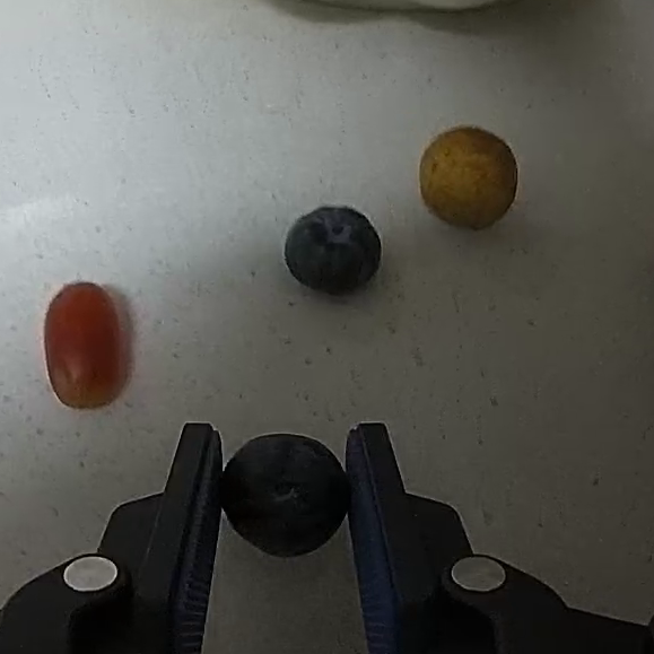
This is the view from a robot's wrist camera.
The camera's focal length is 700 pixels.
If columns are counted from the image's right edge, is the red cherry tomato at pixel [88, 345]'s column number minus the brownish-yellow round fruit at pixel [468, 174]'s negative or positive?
positive
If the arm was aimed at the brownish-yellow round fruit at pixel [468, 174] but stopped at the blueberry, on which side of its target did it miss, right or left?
left
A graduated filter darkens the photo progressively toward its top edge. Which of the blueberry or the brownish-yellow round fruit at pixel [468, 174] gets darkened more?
the brownish-yellow round fruit
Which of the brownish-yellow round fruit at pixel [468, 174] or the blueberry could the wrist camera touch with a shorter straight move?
the blueberry
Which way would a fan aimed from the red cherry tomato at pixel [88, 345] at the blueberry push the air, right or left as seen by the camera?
right
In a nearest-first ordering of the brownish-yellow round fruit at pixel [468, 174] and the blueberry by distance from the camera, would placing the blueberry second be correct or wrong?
wrong
